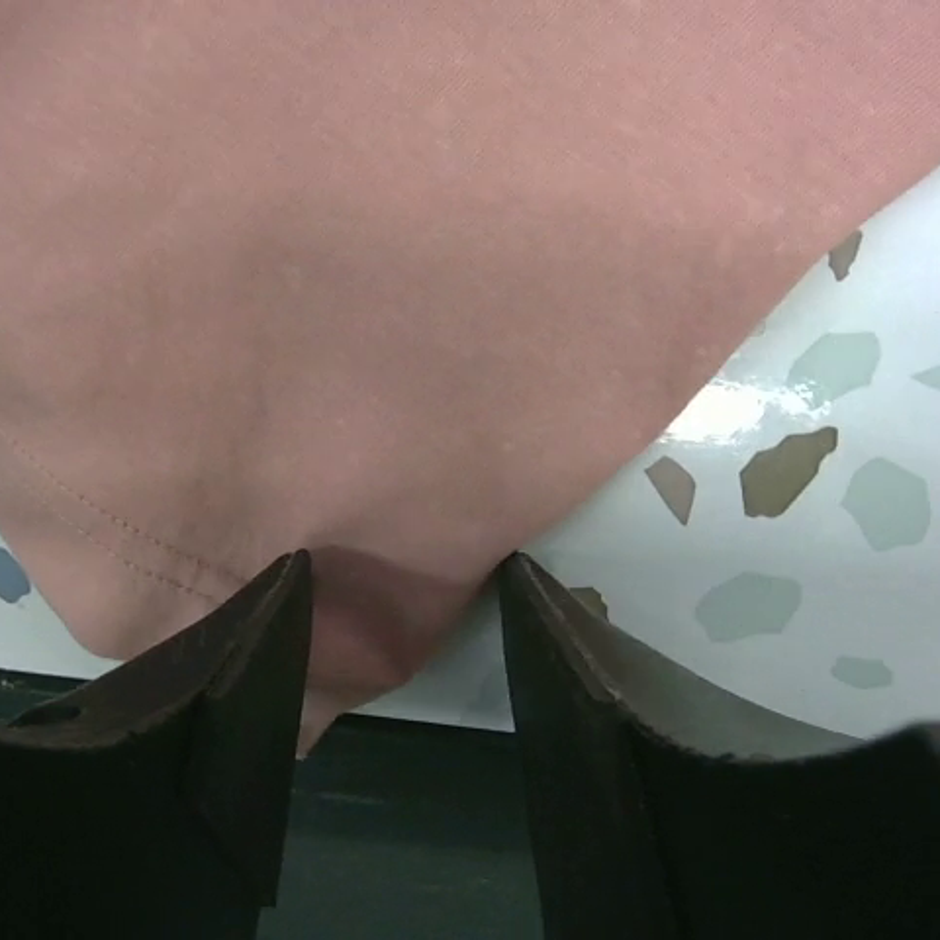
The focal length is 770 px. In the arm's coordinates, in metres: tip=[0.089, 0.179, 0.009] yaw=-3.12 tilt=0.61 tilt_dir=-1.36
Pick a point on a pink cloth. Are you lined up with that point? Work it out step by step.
Pink cloth: pixel (222, 284)
Spot straight below the gripper: (405, 574)
Error right in the picture ~ -0.031 m
Error up in the picture ~ 0.055 m
Picture right, in the arm's axes = (cos(yaw), sin(yaw)) = (cos(-3.12), sin(-3.12)) = (-1.000, -0.022)
Picture up, in the arm's axes = (-sin(yaw), cos(yaw)) = (0.022, -1.000)
Move = error right * picture right + error up * picture up = -0.031 * (-1.000, -0.022) + 0.055 * (0.022, -1.000) = (0.032, -0.054) m
Target = tip + move = (0.089, 0.179) + (0.032, -0.054) = (0.121, 0.125) m
Length of the move = sqrt(0.032**2 + (-0.054)**2) = 0.063 m
Lined up (within 0.02 m)? 0.063 >= 0.02, so no
